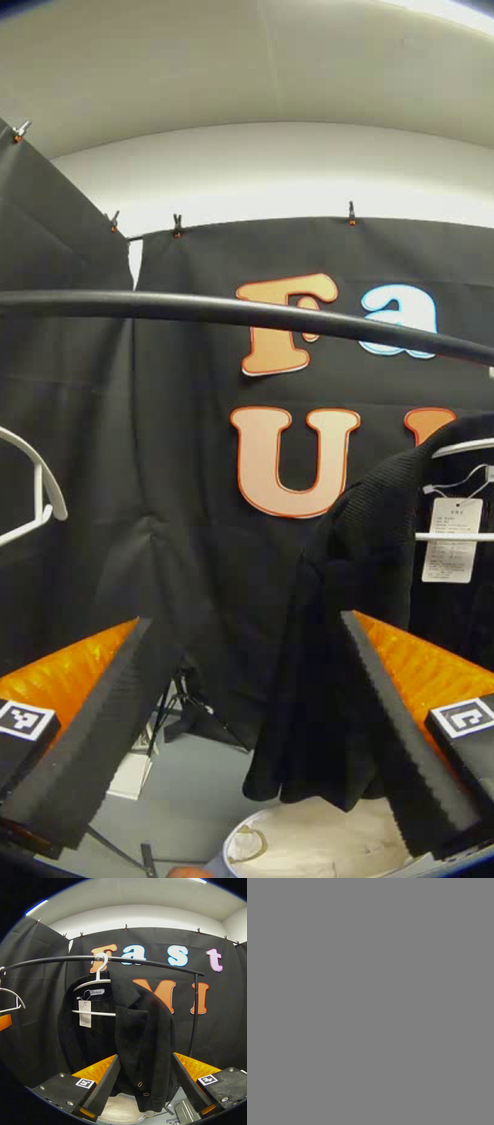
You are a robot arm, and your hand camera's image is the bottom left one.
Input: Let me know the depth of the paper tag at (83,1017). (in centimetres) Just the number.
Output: 34.4
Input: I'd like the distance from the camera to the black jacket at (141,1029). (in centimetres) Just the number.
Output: 18.8
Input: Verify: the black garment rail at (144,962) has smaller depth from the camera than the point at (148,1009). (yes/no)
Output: no
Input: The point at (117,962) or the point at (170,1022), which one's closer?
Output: point at (170,1022)
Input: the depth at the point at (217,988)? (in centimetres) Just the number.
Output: 72.9
